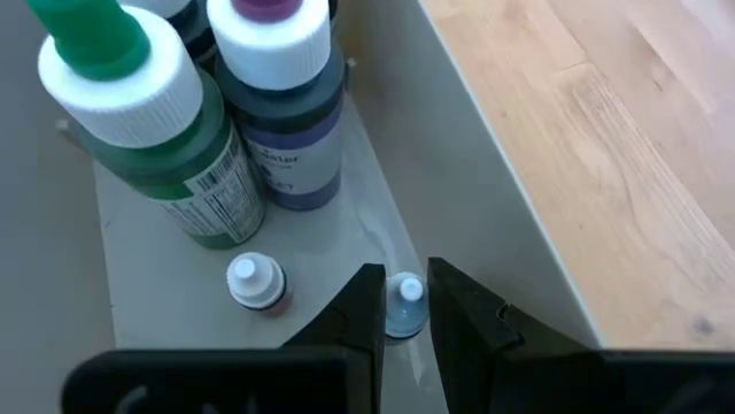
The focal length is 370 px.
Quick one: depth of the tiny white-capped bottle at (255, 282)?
~11.9 cm
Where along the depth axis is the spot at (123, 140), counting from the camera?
~8.4 cm
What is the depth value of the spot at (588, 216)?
~18.5 cm
